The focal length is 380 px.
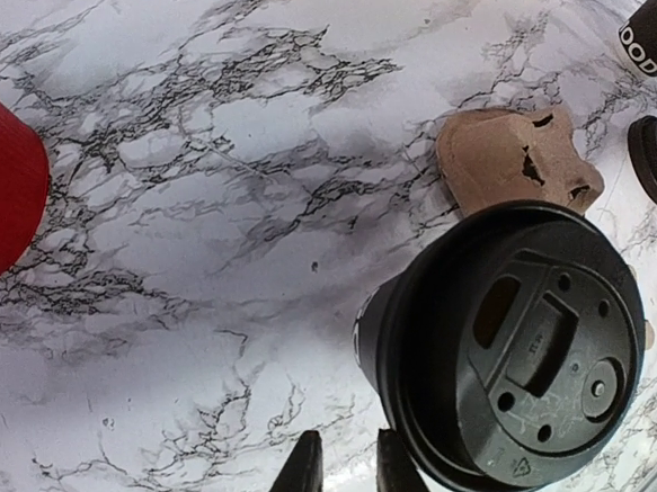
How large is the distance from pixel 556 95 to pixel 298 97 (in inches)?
8.14

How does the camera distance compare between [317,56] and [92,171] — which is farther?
[317,56]

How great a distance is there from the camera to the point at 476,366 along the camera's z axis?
0.076 m

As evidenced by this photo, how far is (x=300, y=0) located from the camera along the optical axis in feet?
0.756

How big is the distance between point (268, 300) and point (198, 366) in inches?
2.00

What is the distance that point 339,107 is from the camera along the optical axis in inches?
8.61

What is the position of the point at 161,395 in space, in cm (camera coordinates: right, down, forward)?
(-8.8, 7.8, 17.6)

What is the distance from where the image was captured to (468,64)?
9.50 inches

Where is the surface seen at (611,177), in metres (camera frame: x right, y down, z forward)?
(0.230, -0.057, 0.247)

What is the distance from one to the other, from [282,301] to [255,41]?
16.4cm

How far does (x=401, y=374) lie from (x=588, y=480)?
253 millimetres

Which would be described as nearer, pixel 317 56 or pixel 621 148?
pixel 317 56

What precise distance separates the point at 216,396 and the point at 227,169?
121mm

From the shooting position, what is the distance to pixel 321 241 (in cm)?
20.3

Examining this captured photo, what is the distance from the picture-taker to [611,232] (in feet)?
0.779

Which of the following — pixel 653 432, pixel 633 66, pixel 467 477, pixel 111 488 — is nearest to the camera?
pixel 467 477

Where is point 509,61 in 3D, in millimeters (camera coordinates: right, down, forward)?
(140, -145, 250)

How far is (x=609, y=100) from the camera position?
0.265 metres

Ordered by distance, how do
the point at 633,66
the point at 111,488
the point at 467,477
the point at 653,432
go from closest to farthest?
the point at 467,477, the point at 111,488, the point at 653,432, the point at 633,66

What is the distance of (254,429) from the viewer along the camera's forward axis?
180 millimetres

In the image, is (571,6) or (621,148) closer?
(621,148)

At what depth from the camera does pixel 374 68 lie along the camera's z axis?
228 mm

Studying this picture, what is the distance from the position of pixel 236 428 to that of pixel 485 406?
14.6 centimetres
